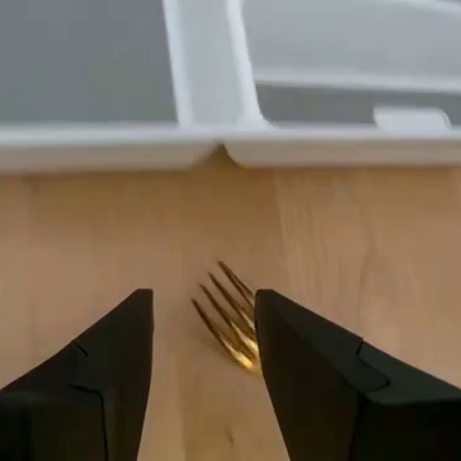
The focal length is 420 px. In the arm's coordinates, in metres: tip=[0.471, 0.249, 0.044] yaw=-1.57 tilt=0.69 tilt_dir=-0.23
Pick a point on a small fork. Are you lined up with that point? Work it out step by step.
Small fork: at (231, 331)
Spot straight below the gripper: (183, 323)
Gap right in the picture ≈ 0.018 m
Gap up in the picture ≈ -0.002 m
Picture right, in the arm's axes = (cos(yaw), sin(yaw)) = (cos(-1.57), sin(-1.57)) = (0.001, -1.000)
Picture up, in the arm's axes = (-sin(yaw), cos(yaw)) = (1.000, 0.001)
Move = gap right × picture right + gap up × picture up = 0.018 × (0.001, -1.000) + (-0.002) × (1.000, 0.001) = (-0.002, -0.018) m
New position = tip + move = (0.471, 0.249) + (-0.002, -0.018) = (0.469, 0.231) m
Distance to move = √((-0.002)² + (-0.018)²) = 0.018 m
Lined up (within 0.02 m)? 0.018 < 0.02, so yes
